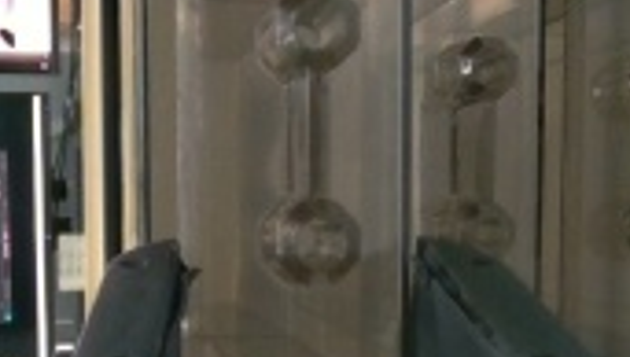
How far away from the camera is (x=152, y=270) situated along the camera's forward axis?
0.307 feet

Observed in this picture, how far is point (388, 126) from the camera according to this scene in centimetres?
10.1

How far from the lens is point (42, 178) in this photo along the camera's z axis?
1619 millimetres

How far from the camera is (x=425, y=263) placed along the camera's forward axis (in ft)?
0.323

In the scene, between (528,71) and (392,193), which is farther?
(528,71)

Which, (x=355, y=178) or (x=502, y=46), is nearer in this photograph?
(x=355, y=178)

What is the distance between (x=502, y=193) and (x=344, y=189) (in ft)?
0.152

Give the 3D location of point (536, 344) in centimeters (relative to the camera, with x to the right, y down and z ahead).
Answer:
(2.1, 1.6, 7.9)

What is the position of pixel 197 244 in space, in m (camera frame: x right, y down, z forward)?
(-0.015, 0.008, 0.097)

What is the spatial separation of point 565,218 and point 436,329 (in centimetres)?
5.6

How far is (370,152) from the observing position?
0.100 m

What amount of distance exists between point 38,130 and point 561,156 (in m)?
1.592

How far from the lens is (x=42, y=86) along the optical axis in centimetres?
155.0

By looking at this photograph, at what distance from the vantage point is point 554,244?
0.461 ft

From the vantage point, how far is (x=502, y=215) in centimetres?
13.7

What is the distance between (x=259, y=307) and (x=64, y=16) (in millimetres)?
1562

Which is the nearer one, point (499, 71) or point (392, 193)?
point (392, 193)

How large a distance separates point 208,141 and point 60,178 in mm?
1625

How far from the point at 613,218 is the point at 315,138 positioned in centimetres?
6.8

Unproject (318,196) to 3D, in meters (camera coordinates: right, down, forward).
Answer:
(0.000, 0.002, 0.099)

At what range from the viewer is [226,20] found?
98 mm
